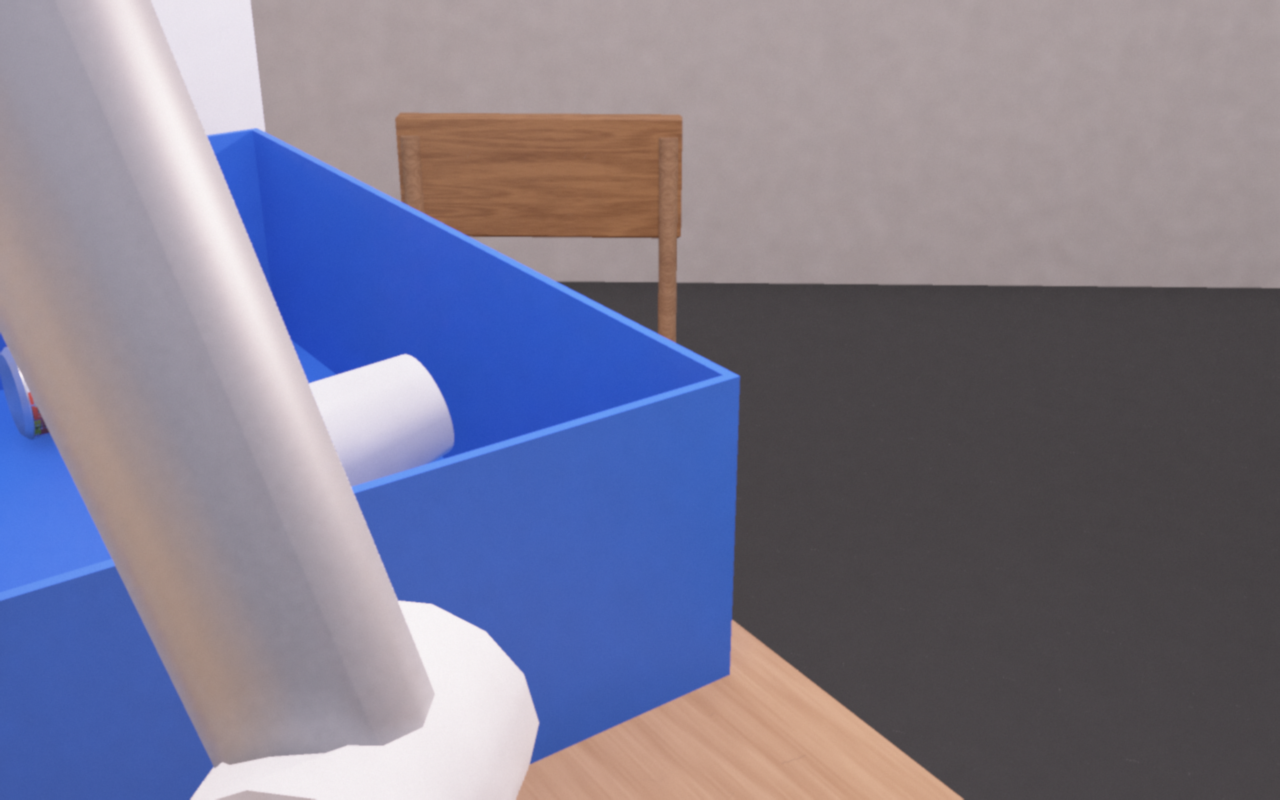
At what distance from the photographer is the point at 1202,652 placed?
7.382 ft

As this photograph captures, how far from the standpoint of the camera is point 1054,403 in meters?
3.126

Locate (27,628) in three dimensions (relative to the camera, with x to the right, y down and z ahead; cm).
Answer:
(-21.5, 8.0, 48.4)

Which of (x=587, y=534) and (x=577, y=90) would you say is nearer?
(x=587, y=534)

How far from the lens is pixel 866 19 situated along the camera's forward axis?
354.3 centimetres

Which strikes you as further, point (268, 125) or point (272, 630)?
point (268, 125)

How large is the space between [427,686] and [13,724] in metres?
0.236

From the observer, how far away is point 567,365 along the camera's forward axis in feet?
2.520

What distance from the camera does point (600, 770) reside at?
0.651 meters

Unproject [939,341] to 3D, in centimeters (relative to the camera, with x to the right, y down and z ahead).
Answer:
(75.1, -14.7, 346.2)

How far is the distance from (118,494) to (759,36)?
344.1 centimetres

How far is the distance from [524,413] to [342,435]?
0.200 meters

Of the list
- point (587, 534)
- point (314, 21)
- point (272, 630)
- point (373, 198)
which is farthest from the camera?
point (314, 21)

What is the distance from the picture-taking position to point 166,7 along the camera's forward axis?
1.192 meters

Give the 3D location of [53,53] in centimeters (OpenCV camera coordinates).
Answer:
(-11.1, -6.5, 26.0)

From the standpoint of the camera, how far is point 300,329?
1106 millimetres

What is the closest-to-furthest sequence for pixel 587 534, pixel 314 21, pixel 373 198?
pixel 587 534, pixel 373 198, pixel 314 21

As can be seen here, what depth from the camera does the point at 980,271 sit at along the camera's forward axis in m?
3.819

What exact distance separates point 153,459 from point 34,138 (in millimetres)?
68

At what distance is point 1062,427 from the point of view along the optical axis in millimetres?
3013

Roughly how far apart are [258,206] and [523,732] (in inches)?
32.59

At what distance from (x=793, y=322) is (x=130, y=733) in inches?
123.27

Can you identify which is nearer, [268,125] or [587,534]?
[587,534]
